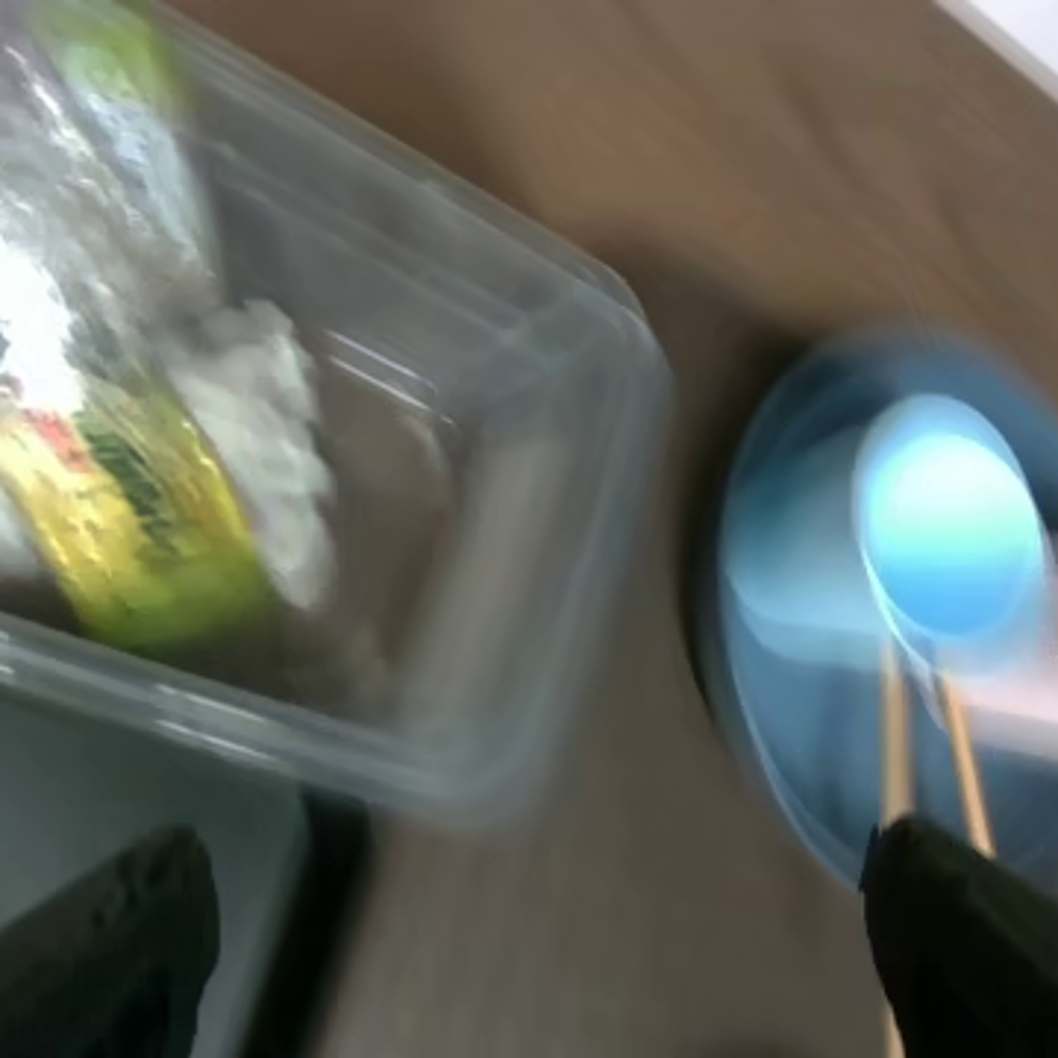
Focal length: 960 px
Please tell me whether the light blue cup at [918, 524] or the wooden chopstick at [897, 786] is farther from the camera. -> The wooden chopstick
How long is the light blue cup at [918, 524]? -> 3.9 inches
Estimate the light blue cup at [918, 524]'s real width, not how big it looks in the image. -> 2.7 inches
